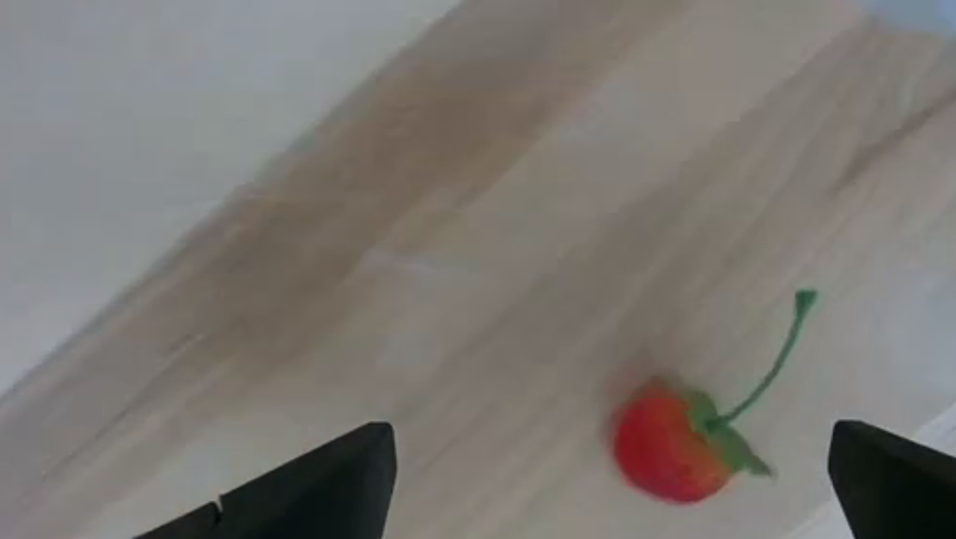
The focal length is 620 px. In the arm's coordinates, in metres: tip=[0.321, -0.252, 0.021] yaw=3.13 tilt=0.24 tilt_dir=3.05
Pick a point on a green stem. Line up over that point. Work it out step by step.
Green stem: at (805, 300)
Where the gripper would land: (585, 400)
Gap right in the picture ≈ 0.050 m
Gap up in the picture ≈ 0.019 m
Picture right, in the arm's axes = (cos(yaw), sin(yaw)) = (cos(3.13), sin(3.13)) = (-1.000, 0.012)
Picture up, in the arm's axes = (-sin(yaw), cos(yaw)) = (-0.012, -1.000)
Move = gap right × picture right + gap up × picture up = 0.050 × (-1.000, 0.012) + 0.019 × (-0.012, -1.000) = (-0.050, -0.018) m
Goal = tip + move = (0.321, -0.252) + (-0.050, -0.018) = (0.271, -0.270) m
Distance to move = √((-0.050)² + (-0.018)²) = 0.053 m
Lined up already (within 0.02 m)? 0.053 ≥ 0.02, so no
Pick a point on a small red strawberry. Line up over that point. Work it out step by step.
Small red strawberry: at (681, 452)
Where the gripper would land: (585, 400)
Gap right in the picture ≈ 0.017 m
Gap up in the picture ≈ -0.007 m
Picture right, in the arm's axes = (cos(yaw), sin(yaw)) = (cos(3.13), sin(3.13)) = (-1.000, 0.012)
Picture up, in the arm's axes = (-sin(yaw), cos(yaw)) = (-0.012, -1.000)
Move = gap right × picture right + gap up × picture up = 0.017 × (-1.000, 0.012) + (-0.007) × (-0.012, -1.000) = (-0.017, 0.007) m
Goal = tip + move = (0.321, -0.252) + (-0.017, 0.007) = (0.304, -0.245) m
Distance to move = √((-0.017)² + 0.007²) = 0.018 m
Lined up already (within 0.02 m)? 0.018 < 0.02, so yes
